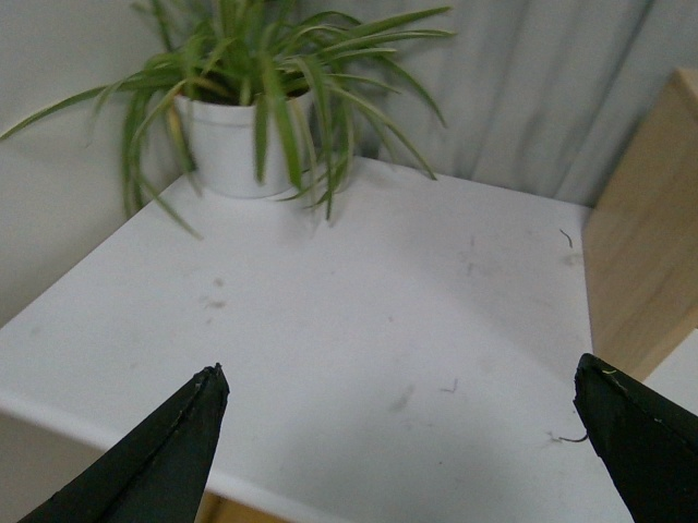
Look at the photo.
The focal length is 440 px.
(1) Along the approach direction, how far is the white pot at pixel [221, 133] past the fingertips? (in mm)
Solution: 396 millimetres
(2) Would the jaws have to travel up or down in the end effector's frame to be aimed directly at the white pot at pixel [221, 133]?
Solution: down
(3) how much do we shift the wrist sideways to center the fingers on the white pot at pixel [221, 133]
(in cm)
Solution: left 14.4 centimetres
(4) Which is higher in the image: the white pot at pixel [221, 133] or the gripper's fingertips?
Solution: the white pot at pixel [221, 133]
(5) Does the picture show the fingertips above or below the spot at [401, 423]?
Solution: above
